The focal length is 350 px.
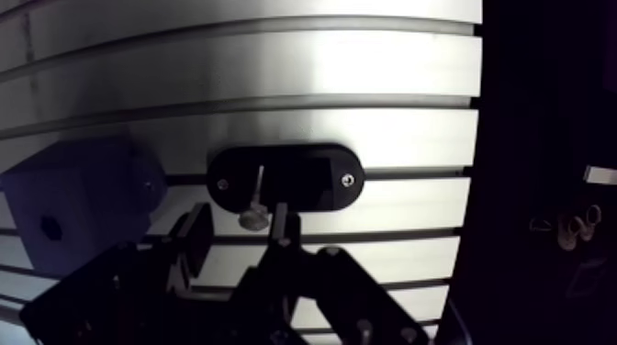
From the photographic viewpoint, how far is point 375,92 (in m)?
0.213

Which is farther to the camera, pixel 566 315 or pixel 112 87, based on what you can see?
pixel 566 315

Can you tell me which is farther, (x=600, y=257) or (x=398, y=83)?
(x=600, y=257)

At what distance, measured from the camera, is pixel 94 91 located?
212 millimetres

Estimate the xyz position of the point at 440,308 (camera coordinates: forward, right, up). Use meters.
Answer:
(0.284, 0.121, -0.113)

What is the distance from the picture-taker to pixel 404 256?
26.2 centimetres

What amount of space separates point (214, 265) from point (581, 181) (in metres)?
1.679

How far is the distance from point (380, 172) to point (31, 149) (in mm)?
283

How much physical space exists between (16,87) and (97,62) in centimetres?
9.1

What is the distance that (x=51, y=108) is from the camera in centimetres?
21.5

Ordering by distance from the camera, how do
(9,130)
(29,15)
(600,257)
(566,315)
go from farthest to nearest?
(566,315)
(600,257)
(9,130)
(29,15)

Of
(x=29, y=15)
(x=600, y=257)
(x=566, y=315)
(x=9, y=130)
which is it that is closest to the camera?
(x=29, y=15)

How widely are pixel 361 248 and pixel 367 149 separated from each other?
0.077 m

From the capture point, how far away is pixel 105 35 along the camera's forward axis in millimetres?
196

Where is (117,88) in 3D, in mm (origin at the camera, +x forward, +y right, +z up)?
(211, -128, 64)

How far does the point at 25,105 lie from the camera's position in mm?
213

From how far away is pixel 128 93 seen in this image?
21.3cm

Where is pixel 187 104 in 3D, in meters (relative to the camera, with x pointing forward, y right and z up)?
(0.225, -0.079, 0.053)

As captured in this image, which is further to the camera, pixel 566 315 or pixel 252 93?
pixel 566 315

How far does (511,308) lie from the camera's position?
1573 mm

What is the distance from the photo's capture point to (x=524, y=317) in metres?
1.608

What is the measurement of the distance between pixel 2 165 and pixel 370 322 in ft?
1.092

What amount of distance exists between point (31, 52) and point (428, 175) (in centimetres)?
31.6
